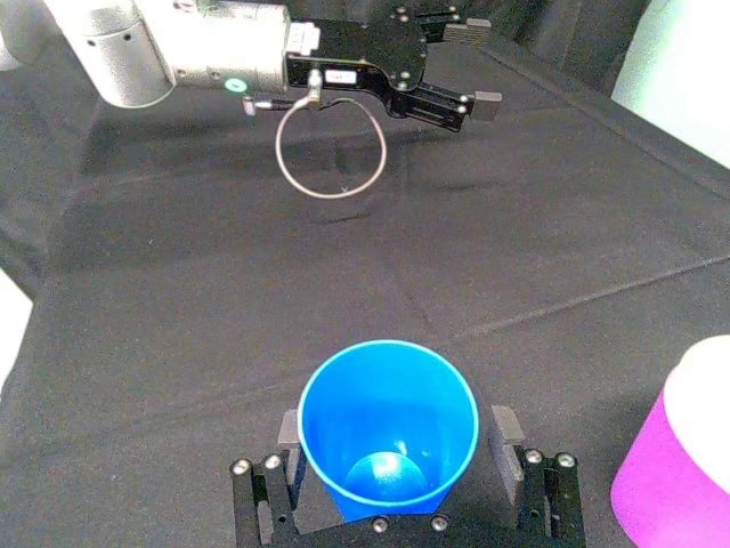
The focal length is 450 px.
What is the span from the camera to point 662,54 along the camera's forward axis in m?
0.744

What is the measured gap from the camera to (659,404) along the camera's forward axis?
6.43 inches

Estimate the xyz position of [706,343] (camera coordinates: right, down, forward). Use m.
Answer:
(0.122, 0.022, 0.161)

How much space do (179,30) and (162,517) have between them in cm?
28.4

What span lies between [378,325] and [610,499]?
15.5cm

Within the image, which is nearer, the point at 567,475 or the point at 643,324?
the point at 567,475

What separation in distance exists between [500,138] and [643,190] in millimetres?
146

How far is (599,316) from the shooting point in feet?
0.972

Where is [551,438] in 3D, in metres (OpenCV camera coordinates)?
(0.096, 0.083, 0.236)

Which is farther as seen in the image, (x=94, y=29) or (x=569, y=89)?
(x=569, y=89)

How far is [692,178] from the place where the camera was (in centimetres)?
41.0

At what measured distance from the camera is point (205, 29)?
0.938 ft

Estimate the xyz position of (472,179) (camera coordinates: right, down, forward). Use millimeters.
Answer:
(95, -94, 414)

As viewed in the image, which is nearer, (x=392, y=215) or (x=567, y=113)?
(x=392, y=215)

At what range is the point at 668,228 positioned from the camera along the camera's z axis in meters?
0.360

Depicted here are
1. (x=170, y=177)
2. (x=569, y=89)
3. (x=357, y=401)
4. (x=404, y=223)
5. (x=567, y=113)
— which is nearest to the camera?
(x=357, y=401)

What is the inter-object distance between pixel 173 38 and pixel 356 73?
0.394 ft

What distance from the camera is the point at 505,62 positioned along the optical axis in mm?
623

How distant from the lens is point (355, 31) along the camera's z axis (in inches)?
12.33

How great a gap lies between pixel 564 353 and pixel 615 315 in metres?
0.053

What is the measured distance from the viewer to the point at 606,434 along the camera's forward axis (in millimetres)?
237

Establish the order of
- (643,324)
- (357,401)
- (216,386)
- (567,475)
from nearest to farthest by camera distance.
1. (567,475)
2. (357,401)
3. (216,386)
4. (643,324)
